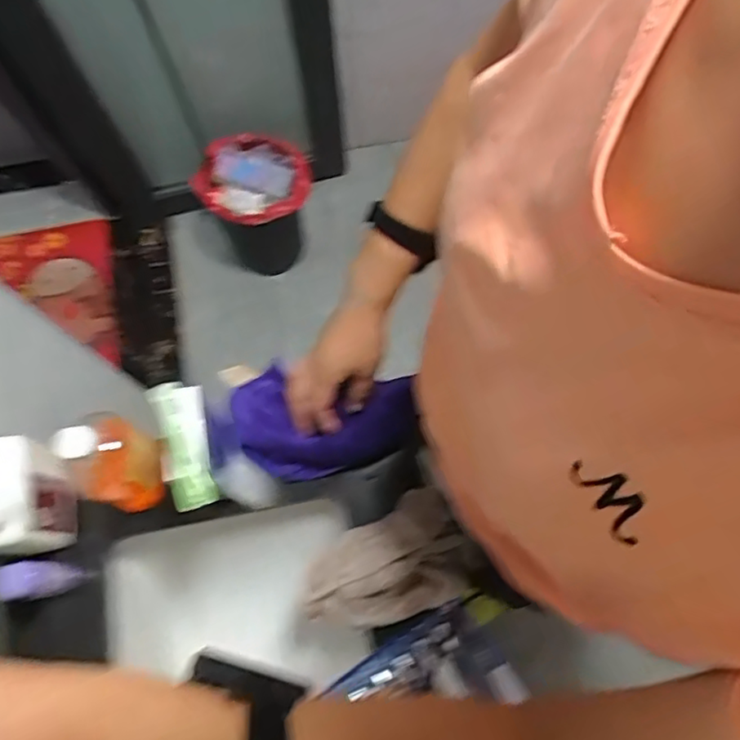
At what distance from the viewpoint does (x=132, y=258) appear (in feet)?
5.583

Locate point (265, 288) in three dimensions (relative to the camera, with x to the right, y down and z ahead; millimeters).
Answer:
(-284, -220, 1667)

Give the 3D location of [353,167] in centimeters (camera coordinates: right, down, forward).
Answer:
(-4.9, -59.6, 180.9)

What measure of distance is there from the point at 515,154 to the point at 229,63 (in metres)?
1.570

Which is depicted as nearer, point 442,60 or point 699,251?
point 699,251

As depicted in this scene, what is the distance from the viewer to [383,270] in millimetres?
585

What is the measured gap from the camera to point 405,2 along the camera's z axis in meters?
1.442

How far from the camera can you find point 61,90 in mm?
1635

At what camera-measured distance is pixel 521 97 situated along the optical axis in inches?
11.46

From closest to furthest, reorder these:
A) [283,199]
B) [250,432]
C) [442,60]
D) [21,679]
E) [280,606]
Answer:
[21,679] < [250,432] < [280,606] < [283,199] < [442,60]

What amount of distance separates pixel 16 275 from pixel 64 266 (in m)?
0.137

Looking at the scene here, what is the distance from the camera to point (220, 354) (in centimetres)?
153.9

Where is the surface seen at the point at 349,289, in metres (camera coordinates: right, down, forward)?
(-0.020, -0.079, 0.605)

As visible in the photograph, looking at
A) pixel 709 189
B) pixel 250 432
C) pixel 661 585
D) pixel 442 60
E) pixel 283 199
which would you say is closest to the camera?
pixel 709 189

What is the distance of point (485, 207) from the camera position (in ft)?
1.037

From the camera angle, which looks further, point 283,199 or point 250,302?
point 250,302

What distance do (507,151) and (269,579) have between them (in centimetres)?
65.8

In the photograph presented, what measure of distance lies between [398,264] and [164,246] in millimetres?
1338

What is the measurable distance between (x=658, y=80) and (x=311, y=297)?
1.430 meters

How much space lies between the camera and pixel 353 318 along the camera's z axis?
0.607 m

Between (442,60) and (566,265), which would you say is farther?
(442,60)

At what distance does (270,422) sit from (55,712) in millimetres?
462

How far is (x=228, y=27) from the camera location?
1.483m
